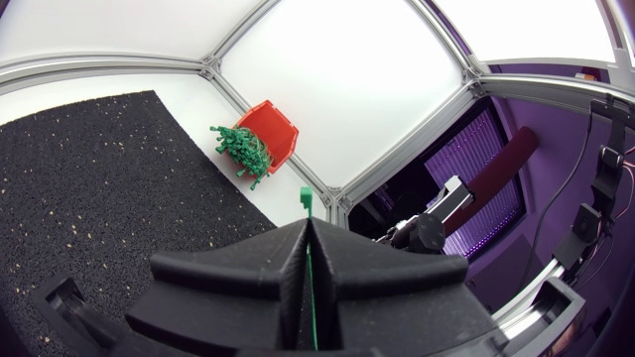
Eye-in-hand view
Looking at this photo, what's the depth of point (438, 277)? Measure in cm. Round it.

4 centimeters

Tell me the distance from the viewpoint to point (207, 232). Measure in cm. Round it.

31 centimeters

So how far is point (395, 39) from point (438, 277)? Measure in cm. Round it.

83 centimeters

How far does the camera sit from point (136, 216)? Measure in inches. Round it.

9 inches

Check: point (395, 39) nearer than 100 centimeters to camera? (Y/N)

Y

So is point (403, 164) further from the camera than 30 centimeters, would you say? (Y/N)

Y

